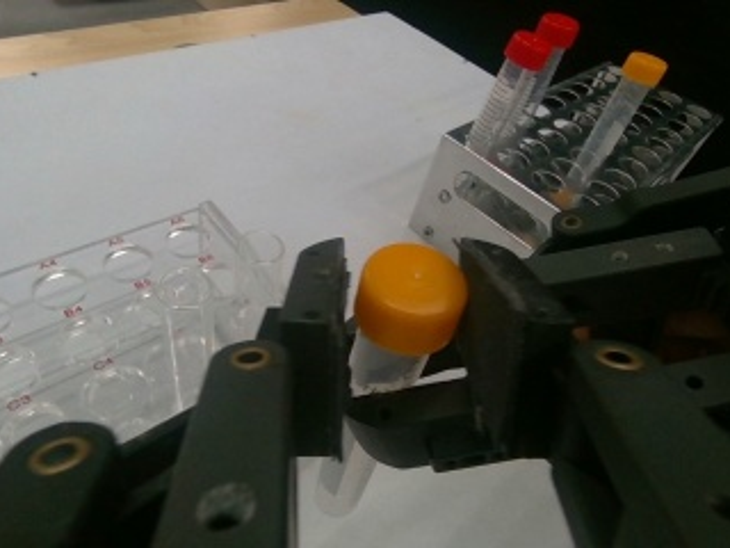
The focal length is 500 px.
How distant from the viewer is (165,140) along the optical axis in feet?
1.116

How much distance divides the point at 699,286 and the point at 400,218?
0.229 m

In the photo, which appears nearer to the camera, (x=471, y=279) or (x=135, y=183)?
(x=471, y=279)

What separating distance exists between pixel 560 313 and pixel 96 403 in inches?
5.11

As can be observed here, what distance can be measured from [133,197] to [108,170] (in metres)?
0.031

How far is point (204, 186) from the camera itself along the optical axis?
0.317 m

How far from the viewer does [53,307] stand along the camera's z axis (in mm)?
160

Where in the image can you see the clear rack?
(39, 343)

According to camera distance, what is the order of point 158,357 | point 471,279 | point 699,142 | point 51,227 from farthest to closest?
1. point 699,142
2. point 51,227
3. point 158,357
4. point 471,279

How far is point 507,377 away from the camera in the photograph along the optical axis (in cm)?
8.0

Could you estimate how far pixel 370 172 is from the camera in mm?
367

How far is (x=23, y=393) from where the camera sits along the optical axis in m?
0.138

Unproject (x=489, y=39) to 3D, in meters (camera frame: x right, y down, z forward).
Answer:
(0.248, -0.467, 0.990)

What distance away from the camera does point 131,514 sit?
2.33 inches

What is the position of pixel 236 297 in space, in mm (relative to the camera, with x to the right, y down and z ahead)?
(-47, 9, 178)

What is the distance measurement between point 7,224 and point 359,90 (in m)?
0.300

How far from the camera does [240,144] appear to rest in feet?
1.165
